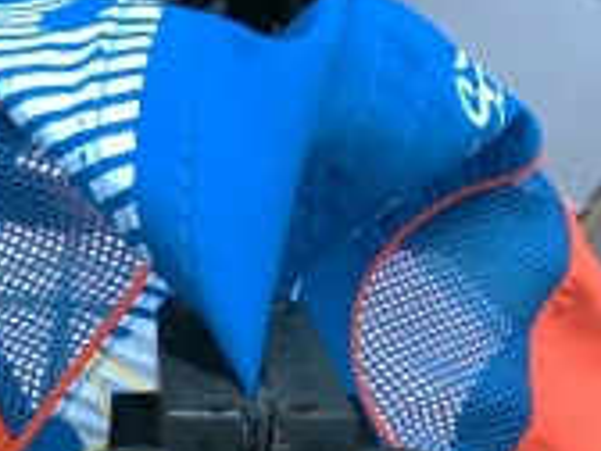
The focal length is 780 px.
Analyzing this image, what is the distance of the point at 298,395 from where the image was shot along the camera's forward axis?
0.084 metres

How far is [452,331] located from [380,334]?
0.012 meters

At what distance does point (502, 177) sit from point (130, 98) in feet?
0.210

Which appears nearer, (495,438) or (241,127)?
(241,127)

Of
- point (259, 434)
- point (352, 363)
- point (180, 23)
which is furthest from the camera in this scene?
point (352, 363)

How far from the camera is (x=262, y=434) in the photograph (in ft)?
0.272

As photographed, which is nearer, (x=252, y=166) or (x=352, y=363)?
(x=252, y=166)

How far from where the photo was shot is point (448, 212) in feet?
0.435

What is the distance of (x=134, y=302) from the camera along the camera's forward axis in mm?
115

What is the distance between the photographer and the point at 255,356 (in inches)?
3.52

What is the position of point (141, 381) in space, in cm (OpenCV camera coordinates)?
(-2.3, 2.3, 11.2)

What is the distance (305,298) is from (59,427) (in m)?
0.045

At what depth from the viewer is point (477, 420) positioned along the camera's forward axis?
131 mm

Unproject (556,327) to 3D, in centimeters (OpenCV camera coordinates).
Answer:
(4.2, 1.7, 13.9)

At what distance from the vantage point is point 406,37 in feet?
0.380

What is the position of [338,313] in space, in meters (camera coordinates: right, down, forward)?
(0.006, 0.014, 0.130)

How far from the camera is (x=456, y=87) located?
0.385 ft

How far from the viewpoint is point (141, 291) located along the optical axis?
0.115 metres

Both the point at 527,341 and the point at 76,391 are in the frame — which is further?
the point at 527,341

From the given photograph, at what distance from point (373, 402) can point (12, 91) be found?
7.4 cm

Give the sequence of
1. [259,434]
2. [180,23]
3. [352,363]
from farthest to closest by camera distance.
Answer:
1. [352,363]
2. [180,23]
3. [259,434]

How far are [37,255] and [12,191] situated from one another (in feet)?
0.036
